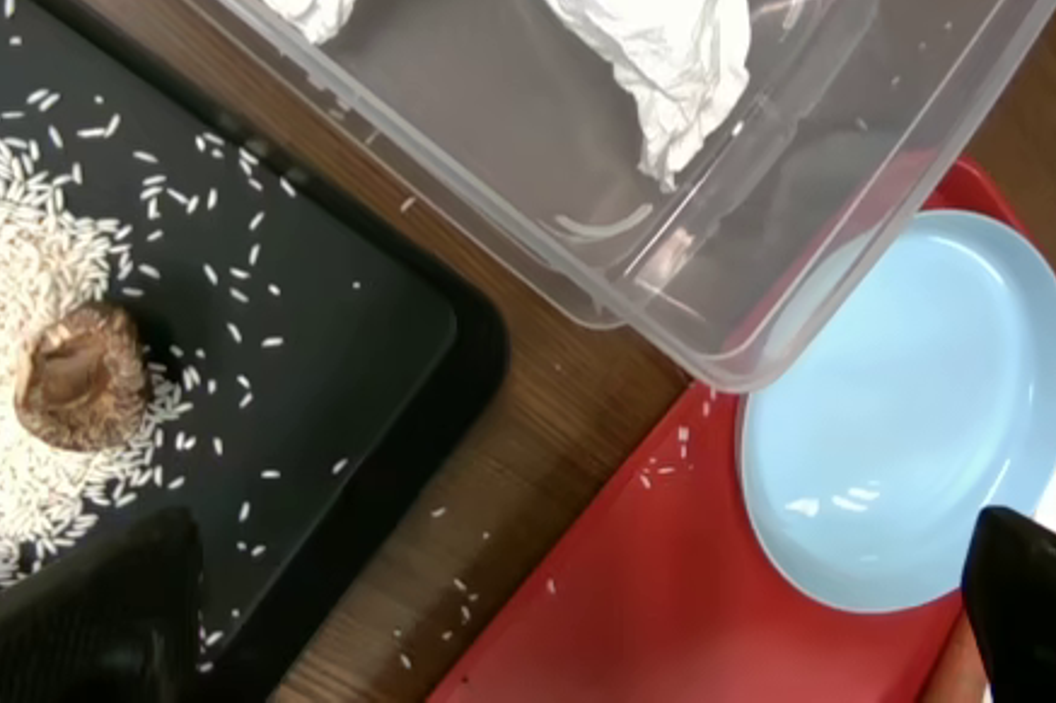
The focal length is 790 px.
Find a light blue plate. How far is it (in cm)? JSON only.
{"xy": [914, 414], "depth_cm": 36.5}
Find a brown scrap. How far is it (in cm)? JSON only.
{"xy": [76, 370], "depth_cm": 22.6}
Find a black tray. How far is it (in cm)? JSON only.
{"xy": [349, 317], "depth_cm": 27.4}
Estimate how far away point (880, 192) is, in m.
0.225
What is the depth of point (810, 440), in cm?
34.7
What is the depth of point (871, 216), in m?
0.222
